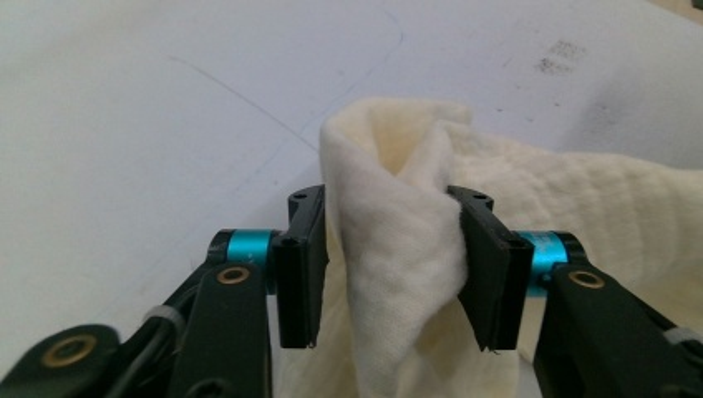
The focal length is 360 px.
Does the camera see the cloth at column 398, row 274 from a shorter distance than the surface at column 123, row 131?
yes
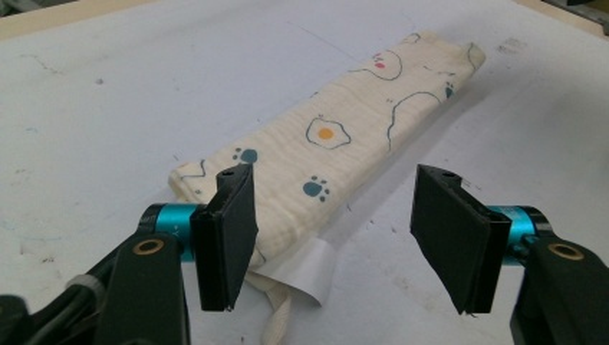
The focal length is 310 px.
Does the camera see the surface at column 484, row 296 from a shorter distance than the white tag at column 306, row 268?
yes
